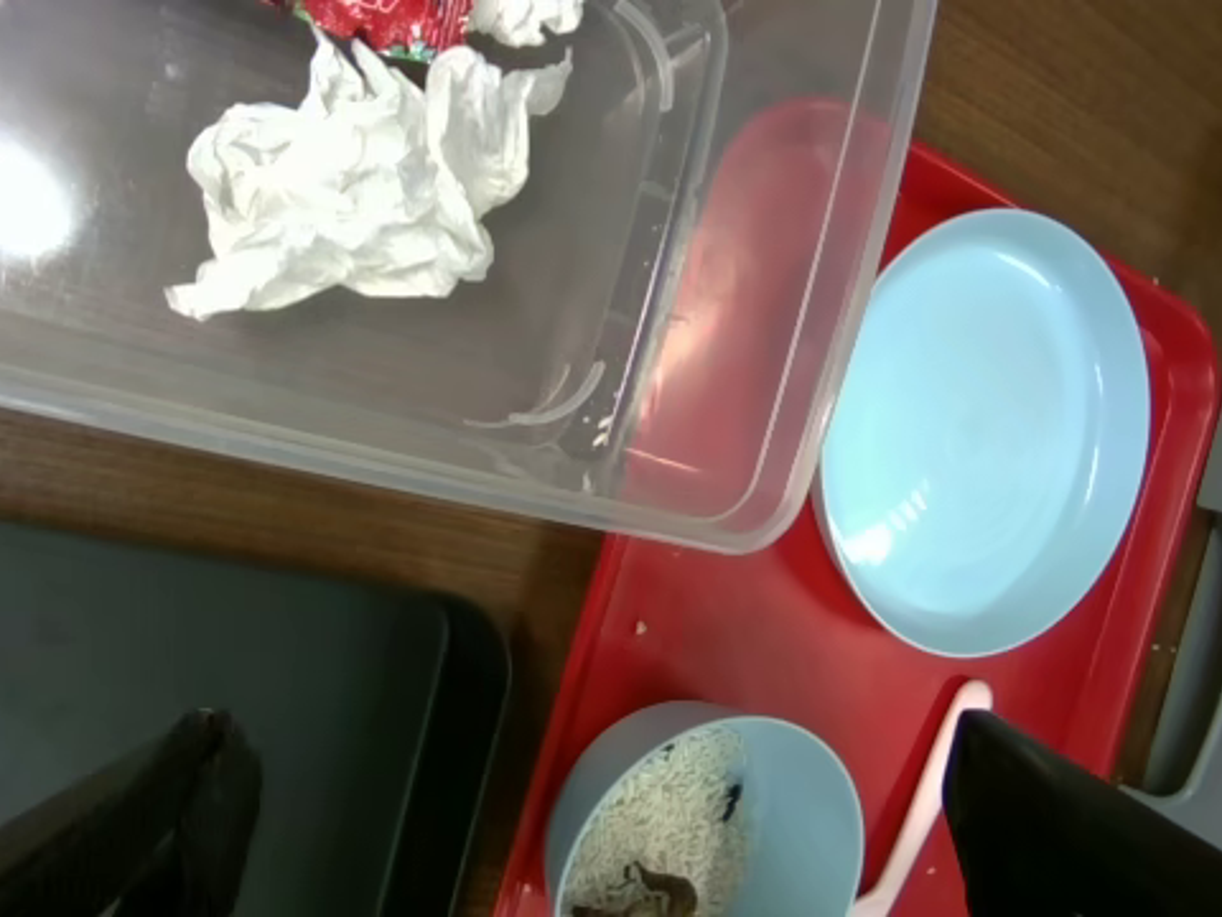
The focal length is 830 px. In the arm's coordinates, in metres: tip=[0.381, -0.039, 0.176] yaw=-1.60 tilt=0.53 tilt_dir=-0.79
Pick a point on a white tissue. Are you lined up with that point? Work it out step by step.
White tissue: pixel (355, 182)
Going straight down, the gripper lands at: (383, 519)
Error right in the picture ≈ -0.012 m
Error up in the picture ≈ 0.096 m
Picture right, in the arm's axes = (cos(yaw), sin(yaw)) = (cos(-1.60), sin(-1.60)) = (-0.029, -1.000)
Picture up, in the arm's axes = (-sin(yaw), cos(yaw)) = (1.000, -0.029)
Move = error right × picture right + error up × picture up = -0.012 × (-0.029, -1.000) + 0.096 × (1.000, -0.029) = (0.096, 0.009) m
Target = tip + move = (0.381, -0.039) + (0.096, 0.009) = (0.477, -0.030) m
Distance to move = √(0.096² + 0.009²) = 0.096 m
Lined up (within 0.02 m)? 0.096 ≥ 0.02, so no
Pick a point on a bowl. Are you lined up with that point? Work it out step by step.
Bowl: pixel (989, 431)
Going straight down, the gripper lands at: (383, 519)
Error right in the picture ≈ 0.260 m
Error up in the picture ≈ 0.028 m
Picture right, in the arm's axes = (cos(yaw), sin(yaw)) = (cos(-1.60), sin(-1.60)) = (-0.029, -1.000)
Picture up, in the arm's axes = (-sin(yaw), cos(yaw)) = (1.000, -0.029)
Move = error right × picture right + error up × picture up = 0.260 × (-0.029, -1.000) + 0.028 × (1.000, -0.029) = (0.020, -0.261) m
Target = tip + move = (0.381, -0.039) + (0.020, -0.261) = (0.401, -0.300) m
Distance to move = √(0.020² + (-0.261)²) = 0.262 m
Lined up (within 0.02 m)? 0.262 ≥ 0.02, so no
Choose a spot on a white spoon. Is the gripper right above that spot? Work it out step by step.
White spoon: pixel (897, 869)
Going straight down, the gripper lands at: (383, 519)
Error right in the picture ≈ 0.224 m
Error up in the picture ≈ -0.170 m
Picture right, in the arm's axes = (cos(yaw), sin(yaw)) = (cos(-1.60), sin(-1.60)) = (-0.029, -1.000)
Picture up, in the arm's axes = (-sin(yaw), cos(yaw)) = (1.000, -0.029)
Move = error right × picture right + error up × picture up = 0.224 × (-0.029, -1.000) + (-0.170) × (1.000, -0.029) = (-0.176, -0.219) m
Target = tip + move = (0.381, -0.039) + (-0.176, -0.219) = (0.205, -0.258) m
Distance to move = √((-0.176)² + (-0.219)²) = 0.281 m
Lined up (within 0.02 m)? 0.281 ≥ 0.02, so no
